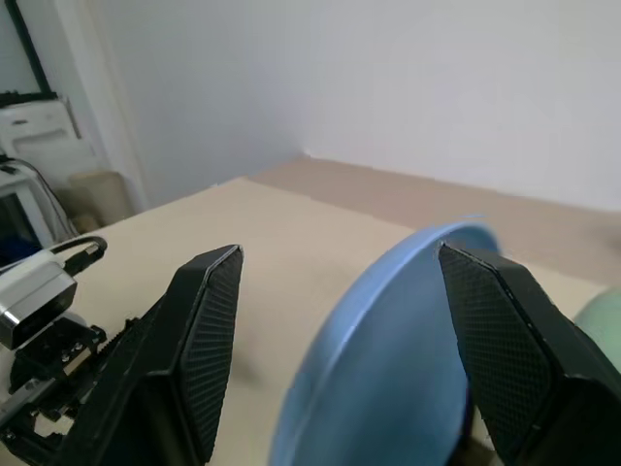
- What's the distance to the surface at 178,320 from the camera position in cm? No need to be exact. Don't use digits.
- six centimetres
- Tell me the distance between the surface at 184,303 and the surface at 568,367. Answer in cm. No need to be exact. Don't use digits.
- six centimetres
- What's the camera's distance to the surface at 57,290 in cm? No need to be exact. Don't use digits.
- twenty-two centimetres
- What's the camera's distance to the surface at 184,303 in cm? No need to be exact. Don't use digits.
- seven centimetres
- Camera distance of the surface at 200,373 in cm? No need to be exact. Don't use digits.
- six centimetres
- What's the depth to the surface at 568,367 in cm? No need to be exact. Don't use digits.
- six centimetres
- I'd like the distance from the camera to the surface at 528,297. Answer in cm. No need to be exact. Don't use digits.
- seven centimetres
